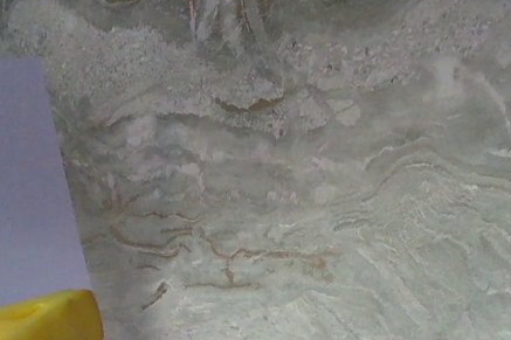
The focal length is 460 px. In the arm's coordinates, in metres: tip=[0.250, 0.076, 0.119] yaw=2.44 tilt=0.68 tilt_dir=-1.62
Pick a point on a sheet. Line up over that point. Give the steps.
Sheet: at (2, 185)
Where the gripper would land: (437, 241)
Gap right in the image ~ -0.199 m
Gap up in the image ~ 0.025 m
Image right, in the arm's axes = (cos(yaw), sin(yaw)) = (cos(2.44), sin(2.44)) = (-0.764, 0.645)
Image up, in the arm's axes = (-sin(yaw), cos(yaw)) = (-0.645, -0.764)
Move = gap right * image right + gap up * image up = -0.199 * (-0.764, 0.645) + 0.025 * (-0.645, -0.764) = (0.136, -0.147) m
Target = tip + move = (0.250, 0.076) + (0.136, -0.147) = (0.386, -0.071) m
Length of the move = sqrt(0.136**2 + (-0.147)**2) = 0.200 m
Lined up to begin with (within 0.02 m)? 0.200 >= 0.02, so no
